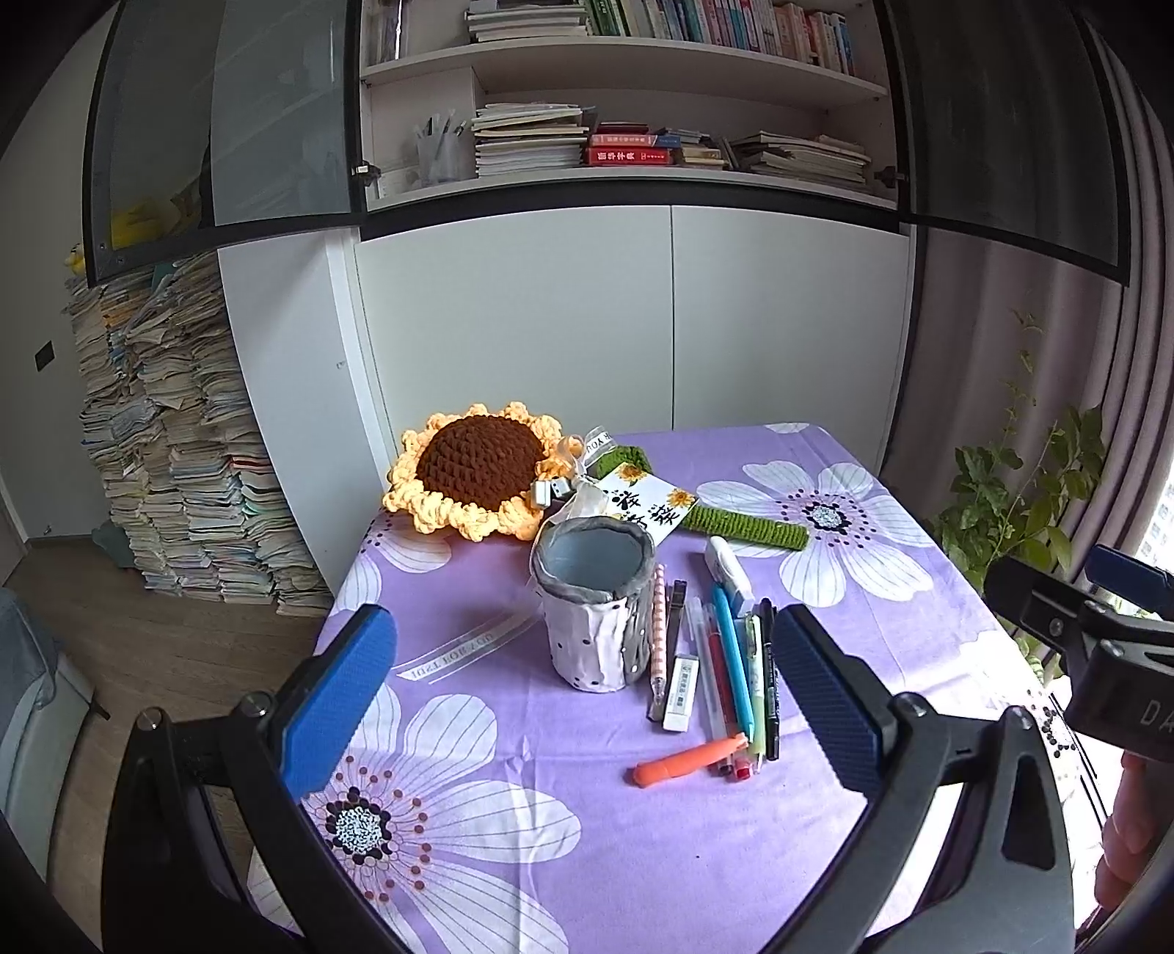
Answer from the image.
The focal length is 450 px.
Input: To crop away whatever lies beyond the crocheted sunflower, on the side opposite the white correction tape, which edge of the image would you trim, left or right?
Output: Left.
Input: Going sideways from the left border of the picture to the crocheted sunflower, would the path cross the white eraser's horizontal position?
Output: No.
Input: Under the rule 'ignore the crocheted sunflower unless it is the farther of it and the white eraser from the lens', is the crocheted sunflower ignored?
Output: No.
